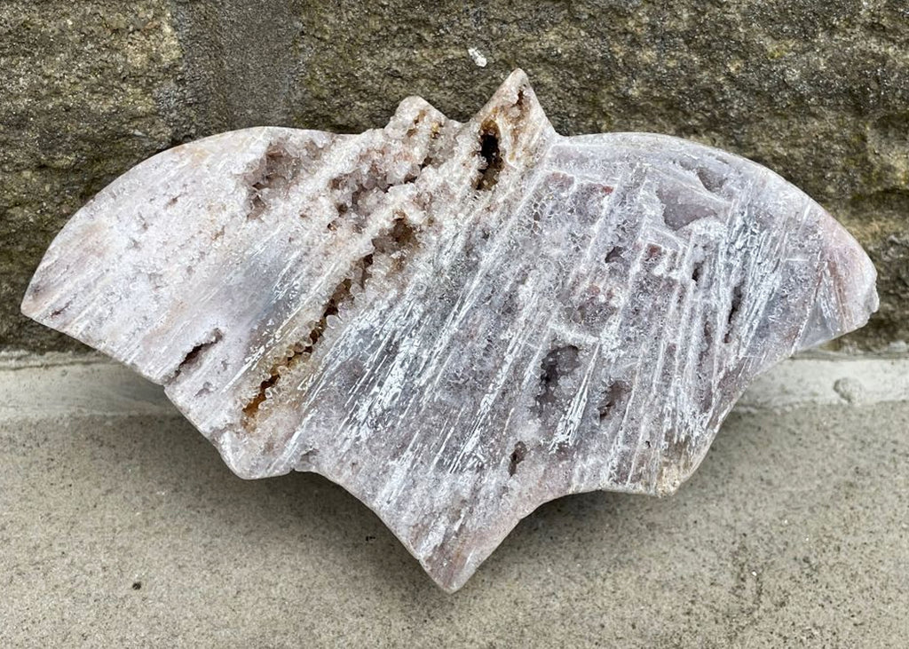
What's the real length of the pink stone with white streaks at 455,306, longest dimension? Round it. 15 centimetres.
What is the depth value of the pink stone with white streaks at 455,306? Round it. 29 centimetres.
